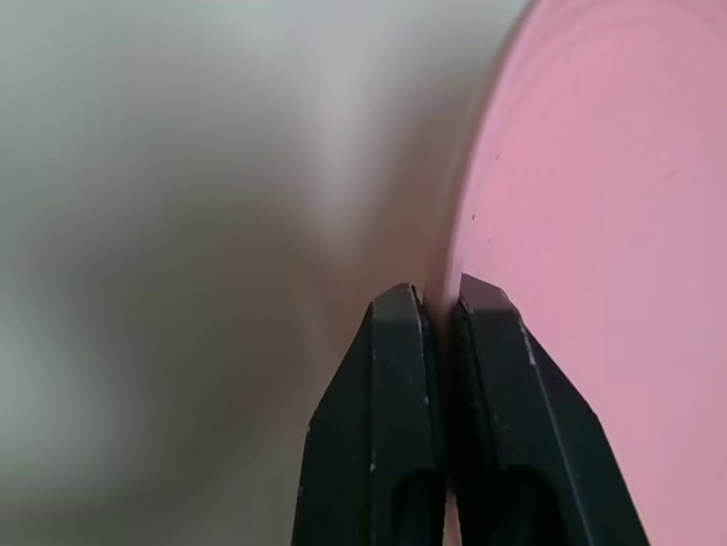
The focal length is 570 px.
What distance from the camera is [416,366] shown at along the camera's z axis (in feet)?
0.225

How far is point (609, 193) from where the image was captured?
0.457 feet

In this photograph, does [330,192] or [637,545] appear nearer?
[637,545]

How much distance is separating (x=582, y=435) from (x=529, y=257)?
63 millimetres

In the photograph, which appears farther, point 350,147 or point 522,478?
point 350,147

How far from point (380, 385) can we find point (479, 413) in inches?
0.47

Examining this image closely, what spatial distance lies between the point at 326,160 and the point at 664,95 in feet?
0.311

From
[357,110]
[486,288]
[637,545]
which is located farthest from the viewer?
[357,110]

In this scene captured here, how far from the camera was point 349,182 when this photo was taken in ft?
0.549

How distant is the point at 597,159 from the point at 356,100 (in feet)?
0.265

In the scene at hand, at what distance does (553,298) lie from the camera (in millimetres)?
127

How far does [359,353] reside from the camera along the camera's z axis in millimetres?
72

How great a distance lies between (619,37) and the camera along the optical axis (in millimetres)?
136

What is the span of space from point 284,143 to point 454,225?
8.3cm

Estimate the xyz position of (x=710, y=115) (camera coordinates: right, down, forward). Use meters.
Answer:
(0.100, -0.046, 0.160)

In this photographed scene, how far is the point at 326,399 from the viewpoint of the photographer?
2.66 inches

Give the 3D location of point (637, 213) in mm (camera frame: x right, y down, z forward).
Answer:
(72, -16, 146)

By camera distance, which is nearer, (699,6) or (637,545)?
(637,545)

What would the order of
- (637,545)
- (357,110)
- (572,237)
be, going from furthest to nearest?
1. (357,110)
2. (572,237)
3. (637,545)

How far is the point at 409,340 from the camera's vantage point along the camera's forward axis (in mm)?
72

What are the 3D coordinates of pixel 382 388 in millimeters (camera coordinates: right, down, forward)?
(2, 14, 66)

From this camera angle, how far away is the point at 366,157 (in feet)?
0.578

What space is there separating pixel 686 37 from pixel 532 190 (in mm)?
72
